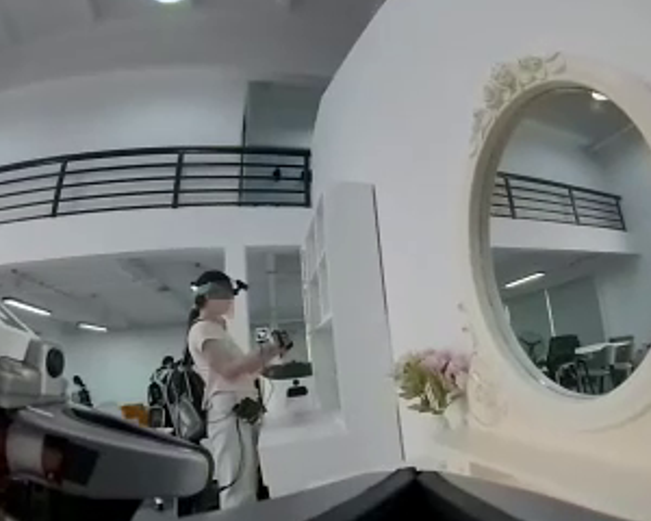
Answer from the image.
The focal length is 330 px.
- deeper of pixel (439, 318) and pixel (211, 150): Pixel (211, 150).
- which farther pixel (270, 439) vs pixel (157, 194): Pixel (157, 194).
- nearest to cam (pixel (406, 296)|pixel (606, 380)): Pixel (606, 380).
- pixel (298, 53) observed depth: 3.90 meters.
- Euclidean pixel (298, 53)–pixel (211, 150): 1.56 meters.
